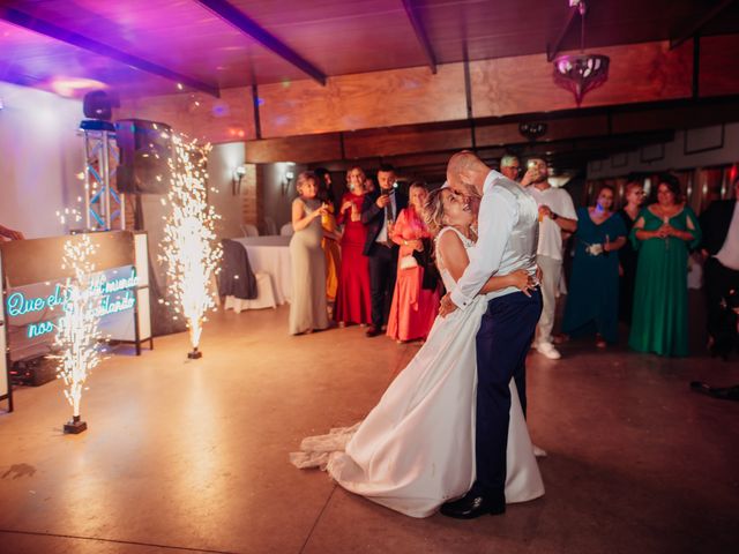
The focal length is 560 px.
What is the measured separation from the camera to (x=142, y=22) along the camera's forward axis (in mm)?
3859

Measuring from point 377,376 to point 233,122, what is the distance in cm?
322

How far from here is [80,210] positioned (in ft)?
21.2

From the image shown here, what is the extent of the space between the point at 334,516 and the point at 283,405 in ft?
4.59

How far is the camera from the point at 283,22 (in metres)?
3.97

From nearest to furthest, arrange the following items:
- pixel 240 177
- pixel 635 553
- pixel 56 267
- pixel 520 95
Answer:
pixel 635 553 < pixel 56 267 < pixel 520 95 < pixel 240 177

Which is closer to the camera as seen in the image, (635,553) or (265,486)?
(635,553)

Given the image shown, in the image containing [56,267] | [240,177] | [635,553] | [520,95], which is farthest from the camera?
[240,177]

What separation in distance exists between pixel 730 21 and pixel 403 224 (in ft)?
10.1

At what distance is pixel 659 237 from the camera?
4637mm

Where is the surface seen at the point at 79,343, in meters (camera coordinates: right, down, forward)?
(-1.82, 0.42, 3.50)

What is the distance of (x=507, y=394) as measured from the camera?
2246 mm

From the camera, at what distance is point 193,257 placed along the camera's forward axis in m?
5.07

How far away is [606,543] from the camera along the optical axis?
2.12 m

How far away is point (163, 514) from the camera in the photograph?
239cm

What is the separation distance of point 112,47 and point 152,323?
9.11 feet

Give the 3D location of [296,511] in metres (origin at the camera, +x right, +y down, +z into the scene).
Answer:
(-0.31, 1.00, 2.39)

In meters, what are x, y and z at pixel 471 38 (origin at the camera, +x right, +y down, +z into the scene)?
(0.83, -1.94, 4.55)

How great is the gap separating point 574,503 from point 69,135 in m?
6.35

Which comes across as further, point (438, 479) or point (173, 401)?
point (173, 401)

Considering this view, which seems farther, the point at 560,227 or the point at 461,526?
the point at 560,227

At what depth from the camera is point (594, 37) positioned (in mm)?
4664

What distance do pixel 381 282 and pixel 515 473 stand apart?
3.38 metres
